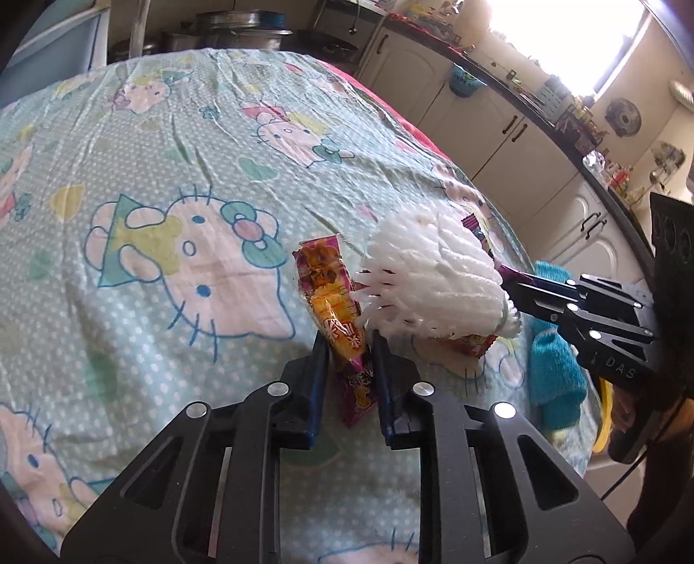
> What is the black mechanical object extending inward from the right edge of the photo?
It is a second robotic gripper.
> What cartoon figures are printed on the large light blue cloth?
White cartoon cats with bows
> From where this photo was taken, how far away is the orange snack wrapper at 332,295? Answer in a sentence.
The distance from the camera to the orange snack wrapper at 332,295 is 11.3 centimetres.
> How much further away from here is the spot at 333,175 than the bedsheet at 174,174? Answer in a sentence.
The spot at 333,175 is farther from the camera than the bedsheet at 174,174 by 5.8 centimetres.
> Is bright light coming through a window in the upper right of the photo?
Yes, bright light is coming through a window there.
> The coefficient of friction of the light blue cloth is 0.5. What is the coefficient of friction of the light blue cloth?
The coefficient of friction of the light blue cloth is 0.5.
